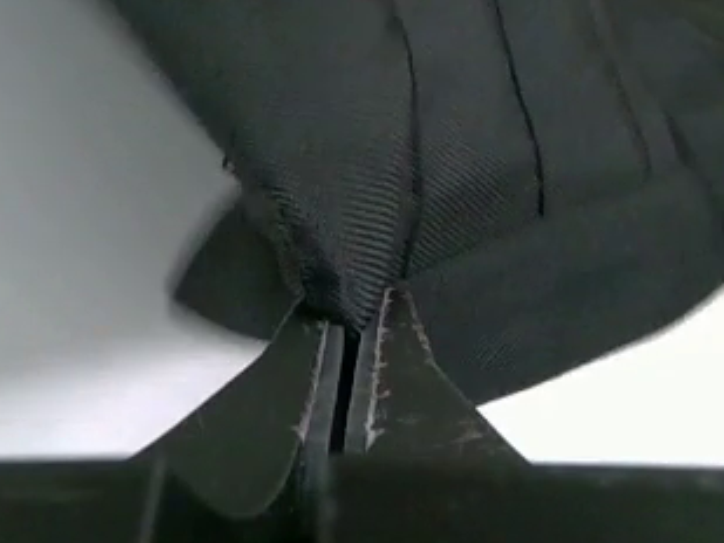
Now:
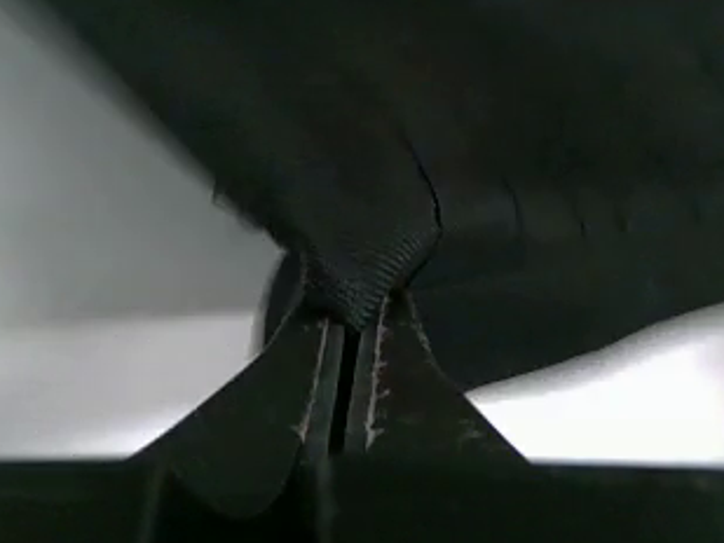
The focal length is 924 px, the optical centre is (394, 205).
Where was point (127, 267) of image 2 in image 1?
out of view
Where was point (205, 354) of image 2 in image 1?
out of view
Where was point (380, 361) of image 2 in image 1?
on the gripper
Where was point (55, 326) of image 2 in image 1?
out of view
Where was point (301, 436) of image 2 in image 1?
on the gripper
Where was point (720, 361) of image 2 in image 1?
hidden
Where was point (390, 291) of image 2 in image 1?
on the gripper
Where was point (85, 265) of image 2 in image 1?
out of view
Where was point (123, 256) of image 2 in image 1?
out of view
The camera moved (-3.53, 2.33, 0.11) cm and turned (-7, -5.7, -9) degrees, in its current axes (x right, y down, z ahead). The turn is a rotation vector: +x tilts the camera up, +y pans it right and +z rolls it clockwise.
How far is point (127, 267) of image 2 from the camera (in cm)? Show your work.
In image 1: out of view, so can't triangulate
Depth ≈ 24.1 cm
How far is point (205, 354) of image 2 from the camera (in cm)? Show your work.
In image 1: out of view, so can't triangulate
Depth ≈ 26.1 cm
